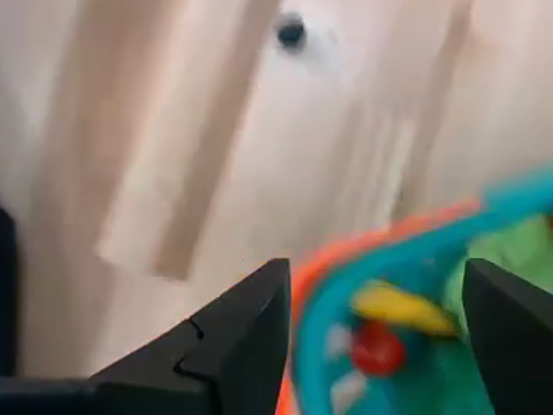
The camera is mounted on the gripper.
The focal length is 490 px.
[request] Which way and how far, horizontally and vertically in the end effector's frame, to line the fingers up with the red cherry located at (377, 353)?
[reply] right: 0.007 meters, then down: 0.104 meters
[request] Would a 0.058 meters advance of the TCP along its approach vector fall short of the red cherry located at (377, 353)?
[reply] yes
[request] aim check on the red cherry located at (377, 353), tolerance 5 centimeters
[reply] no
